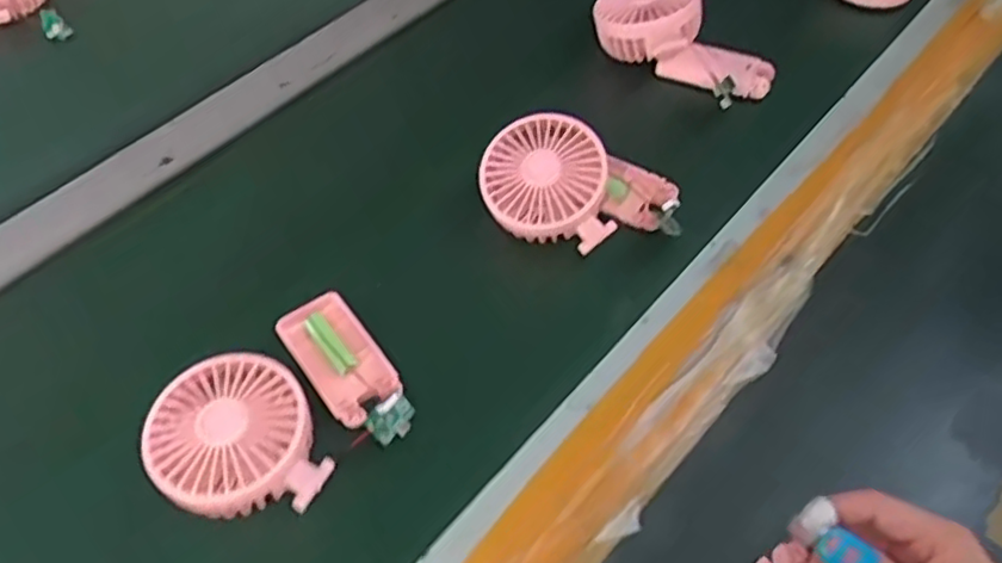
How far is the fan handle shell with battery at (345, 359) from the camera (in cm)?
48.5
